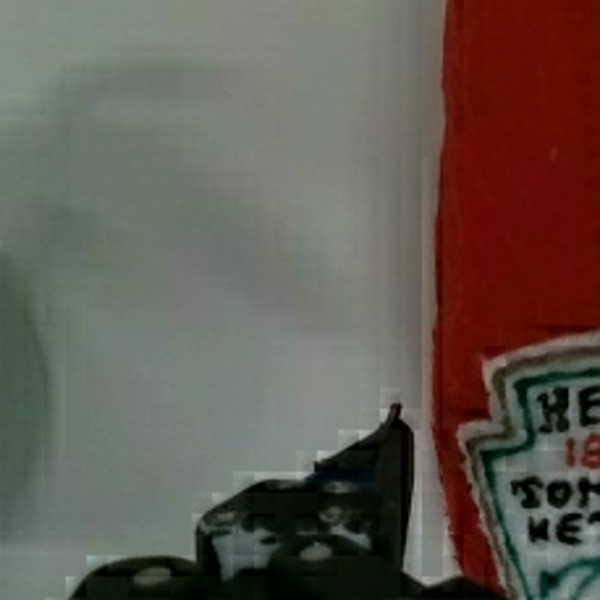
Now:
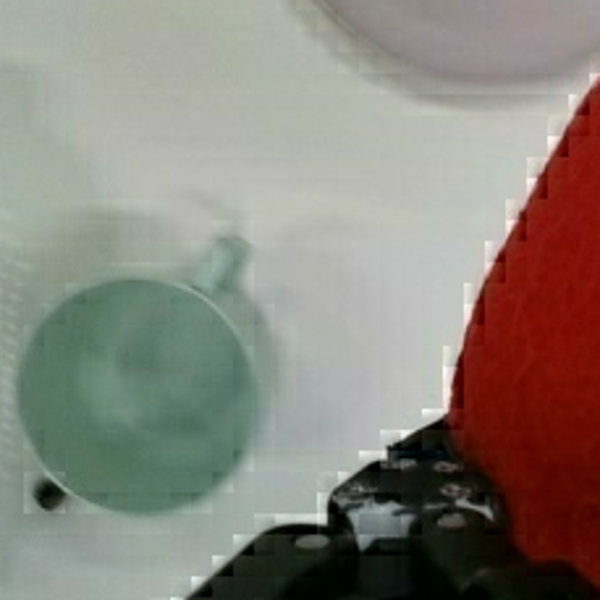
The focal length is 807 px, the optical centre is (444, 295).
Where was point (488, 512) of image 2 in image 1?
on the gripper
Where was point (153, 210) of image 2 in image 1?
out of view
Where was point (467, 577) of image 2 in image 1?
on the gripper
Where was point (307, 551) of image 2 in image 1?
on the gripper
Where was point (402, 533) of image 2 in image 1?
on the gripper
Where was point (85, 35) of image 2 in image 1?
out of view
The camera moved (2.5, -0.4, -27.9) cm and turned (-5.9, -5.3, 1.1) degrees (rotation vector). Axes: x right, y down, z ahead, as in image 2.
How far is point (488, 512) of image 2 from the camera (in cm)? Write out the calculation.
In image 1: it moves with the camera, so can't triangulate
Depth ≈ 11.4 cm
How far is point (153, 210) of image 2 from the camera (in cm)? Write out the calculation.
In image 1: out of view, so can't triangulate
Depth ≈ 47.3 cm
